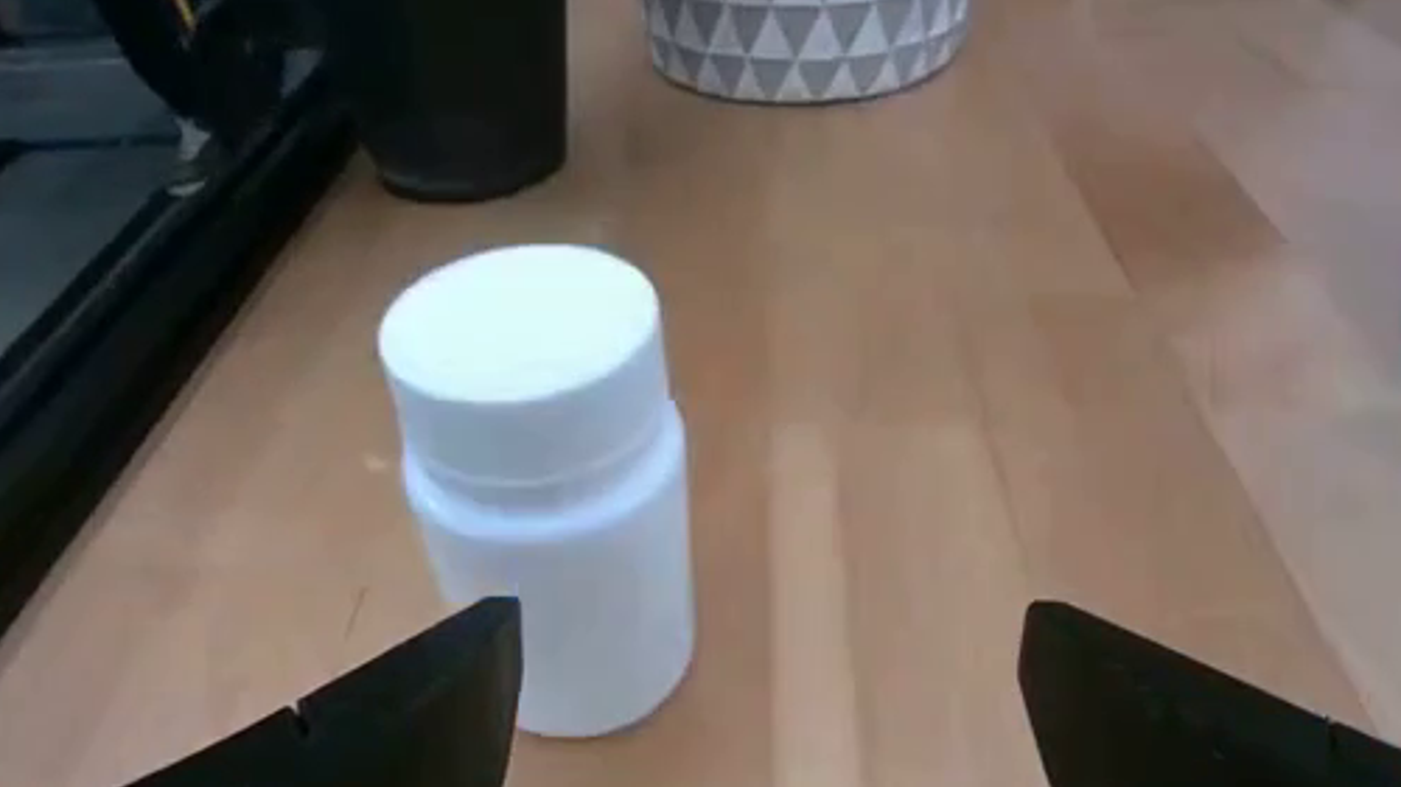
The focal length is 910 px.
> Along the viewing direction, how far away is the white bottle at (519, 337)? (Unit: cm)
roughly 11.6 centimeters
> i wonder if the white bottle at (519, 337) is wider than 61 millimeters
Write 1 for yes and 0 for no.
0
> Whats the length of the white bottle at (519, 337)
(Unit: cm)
roughly 7.8 centimeters
